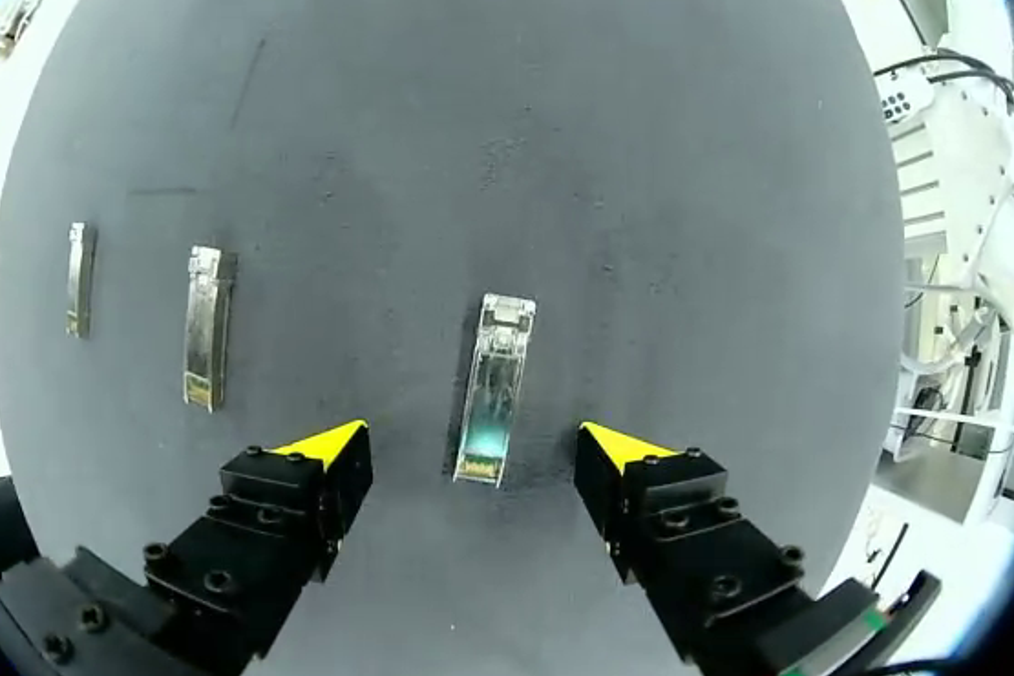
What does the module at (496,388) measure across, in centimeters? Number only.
1.6
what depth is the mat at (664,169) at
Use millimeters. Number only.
115
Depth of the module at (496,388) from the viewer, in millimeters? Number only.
111
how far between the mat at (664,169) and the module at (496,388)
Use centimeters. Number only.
9.0
